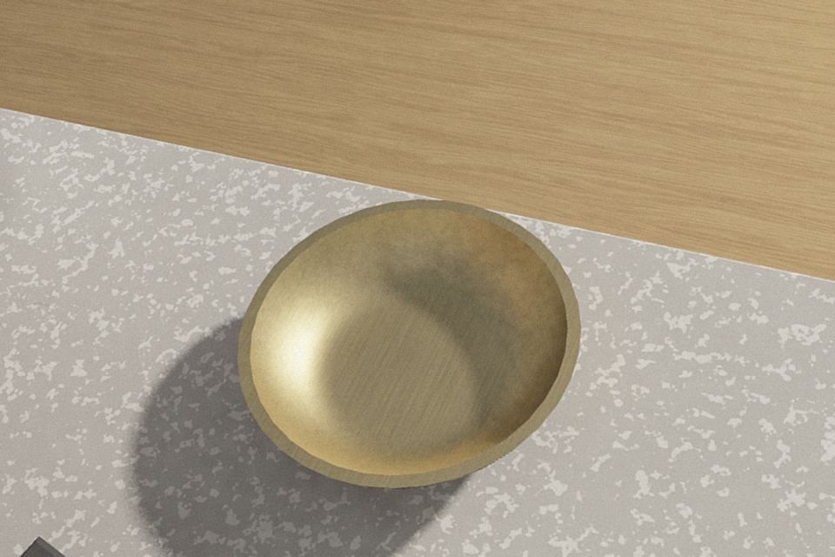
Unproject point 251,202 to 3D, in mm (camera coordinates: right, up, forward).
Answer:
(-46, 21, 330)

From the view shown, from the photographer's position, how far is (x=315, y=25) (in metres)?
1.61

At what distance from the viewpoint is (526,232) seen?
286mm

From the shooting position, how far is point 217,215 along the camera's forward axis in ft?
1.08

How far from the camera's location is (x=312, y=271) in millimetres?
294

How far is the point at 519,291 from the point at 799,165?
114.9 cm

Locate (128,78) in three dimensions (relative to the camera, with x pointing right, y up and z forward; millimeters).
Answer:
(-385, 266, 1597)

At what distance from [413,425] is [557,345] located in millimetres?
38

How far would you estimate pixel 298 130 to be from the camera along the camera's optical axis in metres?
1.50

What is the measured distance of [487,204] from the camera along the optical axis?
1381mm

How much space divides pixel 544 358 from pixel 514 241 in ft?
0.10

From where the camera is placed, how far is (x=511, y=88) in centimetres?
148.9

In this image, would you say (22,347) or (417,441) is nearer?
(417,441)

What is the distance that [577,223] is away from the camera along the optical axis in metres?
1.35

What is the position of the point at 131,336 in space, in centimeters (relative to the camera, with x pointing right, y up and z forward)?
(-7.3, -1.5, 30.7)

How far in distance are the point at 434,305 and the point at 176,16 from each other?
1456 mm

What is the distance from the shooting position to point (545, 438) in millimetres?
274

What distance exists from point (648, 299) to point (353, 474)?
0.09 metres

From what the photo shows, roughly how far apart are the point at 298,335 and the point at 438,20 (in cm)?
134.2

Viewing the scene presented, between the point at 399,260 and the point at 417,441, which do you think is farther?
the point at 399,260
